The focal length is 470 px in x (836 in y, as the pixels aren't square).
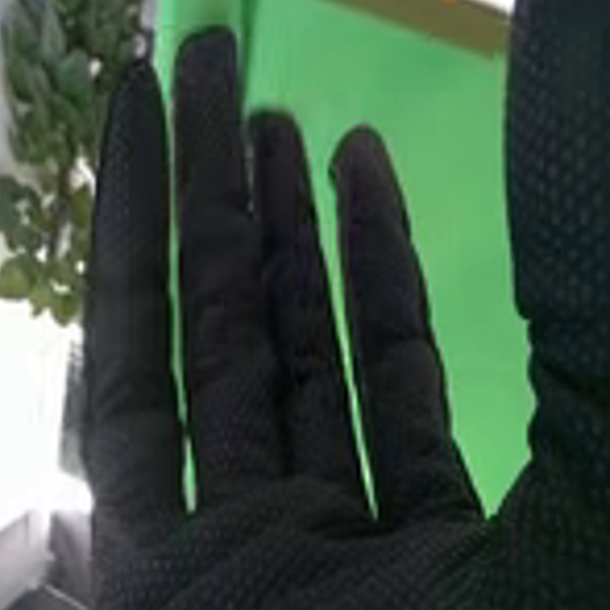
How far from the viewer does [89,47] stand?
103.29 inches

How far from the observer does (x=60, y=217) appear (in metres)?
2.73

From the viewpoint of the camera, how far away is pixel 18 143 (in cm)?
257.2

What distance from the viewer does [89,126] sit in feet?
8.58

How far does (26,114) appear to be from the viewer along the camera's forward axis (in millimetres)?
2551
